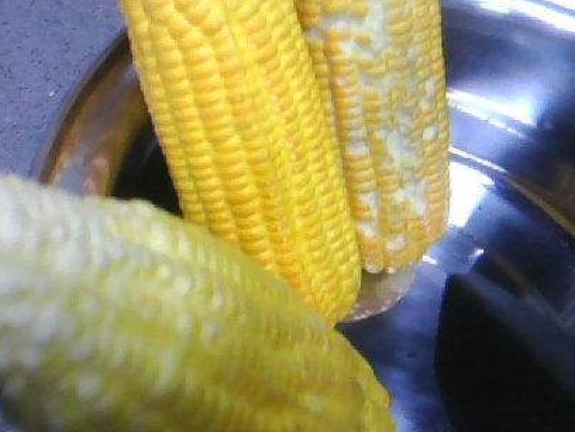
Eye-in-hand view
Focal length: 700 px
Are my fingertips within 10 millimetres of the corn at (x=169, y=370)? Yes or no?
No
